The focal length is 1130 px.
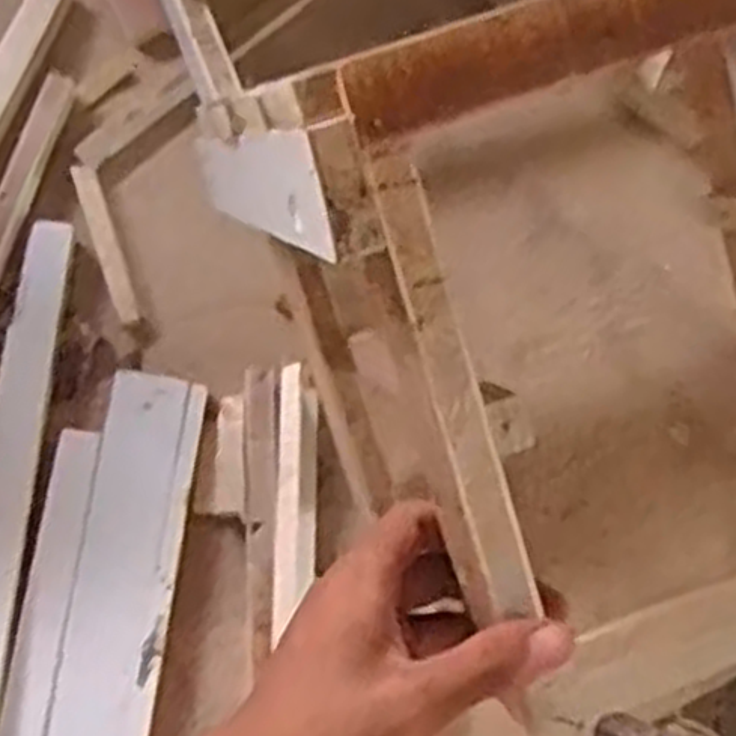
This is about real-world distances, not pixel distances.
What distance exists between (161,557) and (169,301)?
172 mm

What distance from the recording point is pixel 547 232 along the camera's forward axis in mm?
780

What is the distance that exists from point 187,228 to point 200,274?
3.3cm

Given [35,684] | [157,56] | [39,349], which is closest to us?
[35,684]

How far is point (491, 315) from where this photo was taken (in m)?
0.745

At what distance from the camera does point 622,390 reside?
29.21 inches

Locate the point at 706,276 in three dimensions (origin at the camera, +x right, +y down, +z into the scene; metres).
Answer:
(0.222, -0.061, 0.769)

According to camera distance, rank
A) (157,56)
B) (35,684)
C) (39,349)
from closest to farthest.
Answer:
(35,684), (39,349), (157,56)

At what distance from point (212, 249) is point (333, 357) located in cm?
16.6

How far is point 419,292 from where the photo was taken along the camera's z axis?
40.3 cm

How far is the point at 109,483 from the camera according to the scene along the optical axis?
67.3cm

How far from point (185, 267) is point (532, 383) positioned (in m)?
0.237

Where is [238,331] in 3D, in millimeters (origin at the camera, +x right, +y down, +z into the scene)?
(-86, -24, 747)

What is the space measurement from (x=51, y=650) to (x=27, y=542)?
6.5 cm

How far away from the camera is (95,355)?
711mm

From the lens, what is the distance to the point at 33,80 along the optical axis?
2.497 ft

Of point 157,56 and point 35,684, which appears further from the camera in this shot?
point 157,56

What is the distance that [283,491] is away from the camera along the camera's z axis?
26.77 inches

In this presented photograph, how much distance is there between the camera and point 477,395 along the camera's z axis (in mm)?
412

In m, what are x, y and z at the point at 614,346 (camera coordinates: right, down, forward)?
(0.158, -0.014, 0.750)

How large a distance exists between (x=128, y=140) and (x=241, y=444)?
0.235 meters
